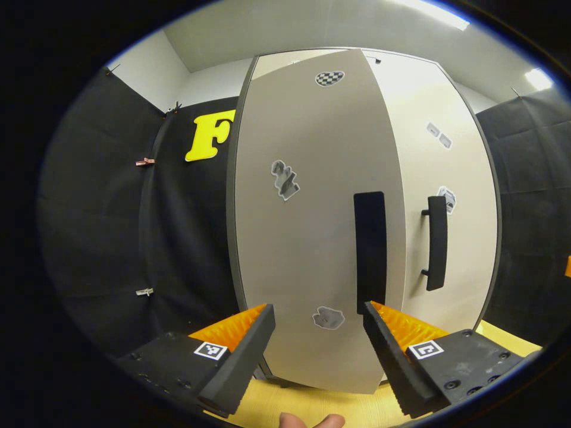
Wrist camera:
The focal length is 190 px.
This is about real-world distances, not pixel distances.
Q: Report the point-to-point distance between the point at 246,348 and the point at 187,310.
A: 102.6 centimetres
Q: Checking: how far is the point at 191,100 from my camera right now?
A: 91.2 centimetres
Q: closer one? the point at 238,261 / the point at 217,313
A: The point at 238,261
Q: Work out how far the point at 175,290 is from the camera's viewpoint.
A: 81.0 centimetres
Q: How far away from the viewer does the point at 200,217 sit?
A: 85.8 centimetres
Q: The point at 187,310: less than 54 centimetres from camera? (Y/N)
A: N
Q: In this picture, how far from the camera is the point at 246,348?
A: 8.0 centimetres
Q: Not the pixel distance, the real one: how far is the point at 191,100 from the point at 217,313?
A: 142.9 centimetres
